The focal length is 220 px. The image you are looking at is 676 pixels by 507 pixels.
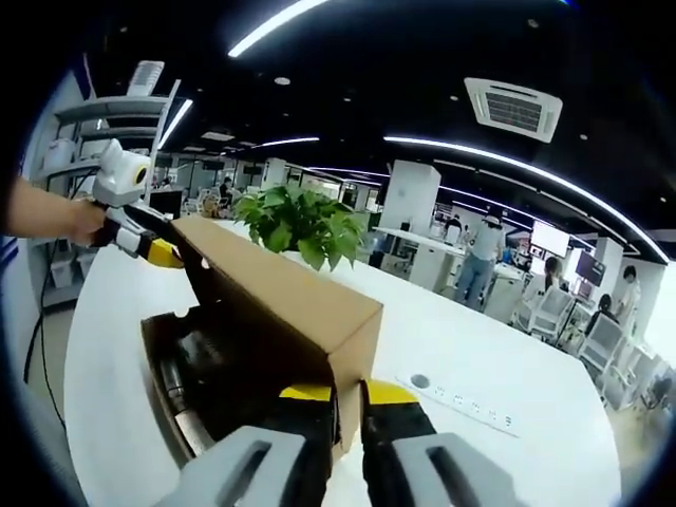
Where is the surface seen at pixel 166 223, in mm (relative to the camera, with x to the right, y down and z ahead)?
(-266, -73, 241)

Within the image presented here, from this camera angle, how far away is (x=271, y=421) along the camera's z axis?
0.065 meters

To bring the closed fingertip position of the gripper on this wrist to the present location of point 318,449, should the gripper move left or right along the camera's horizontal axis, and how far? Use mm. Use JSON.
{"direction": "left", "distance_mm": 21}

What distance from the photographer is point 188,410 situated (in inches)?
7.86

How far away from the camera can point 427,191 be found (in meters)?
4.966

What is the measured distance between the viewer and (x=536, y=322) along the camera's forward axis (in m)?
1.740

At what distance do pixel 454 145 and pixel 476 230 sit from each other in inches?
78.71

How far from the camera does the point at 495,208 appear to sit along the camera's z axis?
86.49 inches

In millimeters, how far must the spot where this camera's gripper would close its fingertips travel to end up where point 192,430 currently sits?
258

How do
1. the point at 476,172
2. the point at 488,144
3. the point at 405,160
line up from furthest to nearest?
the point at 405,160
the point at 476,172
the point at 488,144

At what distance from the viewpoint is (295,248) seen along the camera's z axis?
0.565 meters

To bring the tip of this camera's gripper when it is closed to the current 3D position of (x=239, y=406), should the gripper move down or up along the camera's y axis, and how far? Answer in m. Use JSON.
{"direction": "down", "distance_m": 0.106}

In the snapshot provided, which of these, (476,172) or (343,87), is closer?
(343,87)

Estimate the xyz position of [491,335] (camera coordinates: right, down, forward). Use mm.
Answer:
(493, 212, 625)

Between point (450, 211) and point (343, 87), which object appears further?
point (450, 211)

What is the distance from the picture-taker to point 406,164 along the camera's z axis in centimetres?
502.9

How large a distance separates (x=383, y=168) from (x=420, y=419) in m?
6.213

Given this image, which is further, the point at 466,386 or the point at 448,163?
the point at 448,163

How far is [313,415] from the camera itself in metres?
0.073

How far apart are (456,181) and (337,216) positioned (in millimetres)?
6221

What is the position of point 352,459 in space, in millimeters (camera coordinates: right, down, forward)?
(6, 236, 208)

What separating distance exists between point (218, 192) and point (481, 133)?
20.616 feet

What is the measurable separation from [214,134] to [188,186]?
1723 mm

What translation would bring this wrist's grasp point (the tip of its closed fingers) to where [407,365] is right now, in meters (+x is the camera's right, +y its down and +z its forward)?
(0.113, 0.137, 0.295)

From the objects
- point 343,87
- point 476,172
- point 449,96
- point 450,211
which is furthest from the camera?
point 450,211

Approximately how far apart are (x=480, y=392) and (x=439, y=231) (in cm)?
522.6

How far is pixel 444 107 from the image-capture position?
84.66 inches
